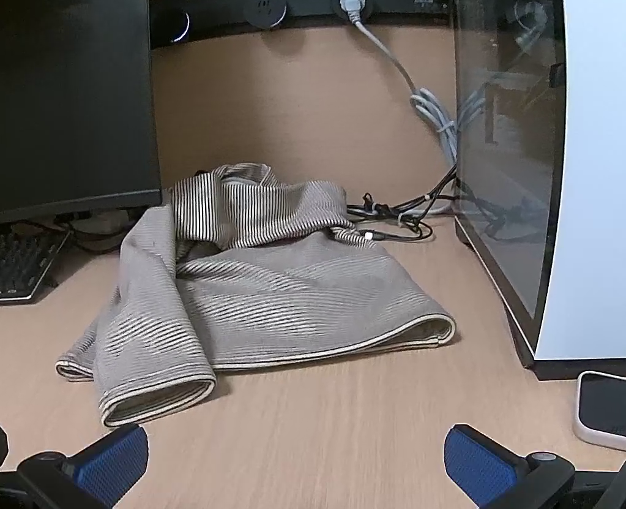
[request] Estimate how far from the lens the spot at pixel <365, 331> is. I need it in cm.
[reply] Along the camera's viewing axis, the spot at pixel <365, 331> is 38.1 centimeters out.
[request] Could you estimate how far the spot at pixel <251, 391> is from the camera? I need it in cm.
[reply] The z-distance from the camera to the spot at pixel <251, 391> is 32.6 centimeters.
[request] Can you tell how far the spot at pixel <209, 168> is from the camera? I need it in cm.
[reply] The estimated depth of the spot at pixel <209, 168> from the camera is 70.9 centimeters.
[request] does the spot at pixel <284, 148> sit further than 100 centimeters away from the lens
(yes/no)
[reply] no
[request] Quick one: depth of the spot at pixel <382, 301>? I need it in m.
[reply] Measured from the camera, the spot at pixel <382, 301> is 0.436 meters away.
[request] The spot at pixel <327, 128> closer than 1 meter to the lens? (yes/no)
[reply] yes
